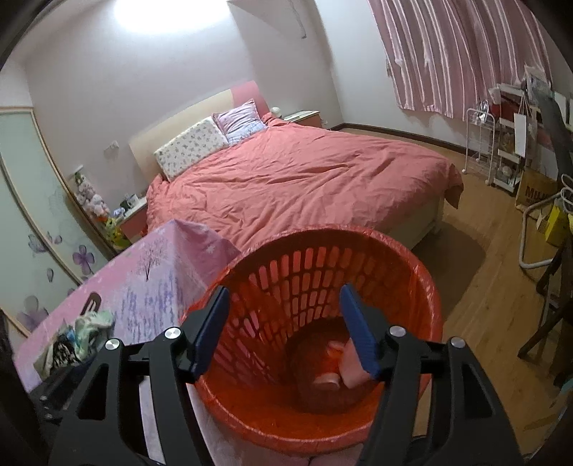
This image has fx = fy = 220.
* **far object the spot at (117, 252) vs the spot at (458, 144):** the spot at (117, 252)
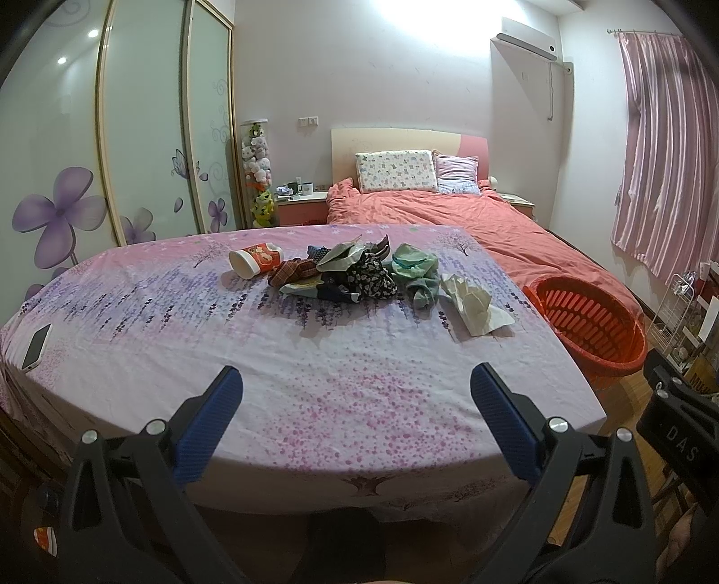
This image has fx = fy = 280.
* **far object the spot at (539, 124) vs the tipped paper cup @ (255, 262):** the spot at (539, 124)
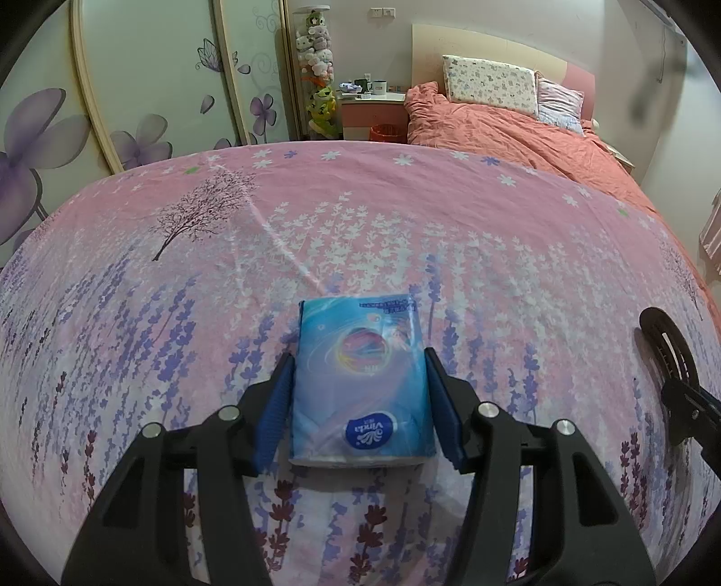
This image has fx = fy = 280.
* **far object the small red bin @ (387, 133) vs the blue tissue pack @ (360, 378):** the small red bin
